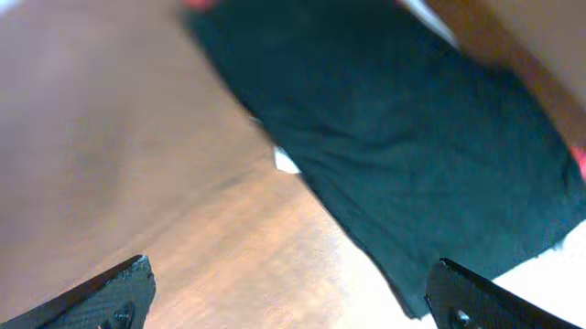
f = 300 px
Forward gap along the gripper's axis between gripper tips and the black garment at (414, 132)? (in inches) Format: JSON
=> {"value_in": 12.3}
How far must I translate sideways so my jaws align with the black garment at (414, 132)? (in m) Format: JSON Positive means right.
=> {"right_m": 0.165}
